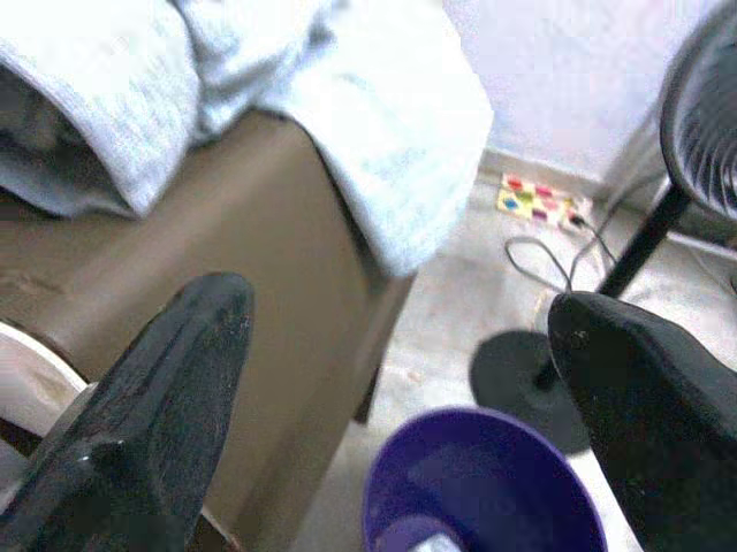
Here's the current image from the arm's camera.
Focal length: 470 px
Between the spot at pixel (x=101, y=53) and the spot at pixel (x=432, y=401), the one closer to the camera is the spot at pixel (x=101, y=53).
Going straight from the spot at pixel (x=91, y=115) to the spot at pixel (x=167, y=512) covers 94 mm.
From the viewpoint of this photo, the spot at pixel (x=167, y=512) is 65 mm away.
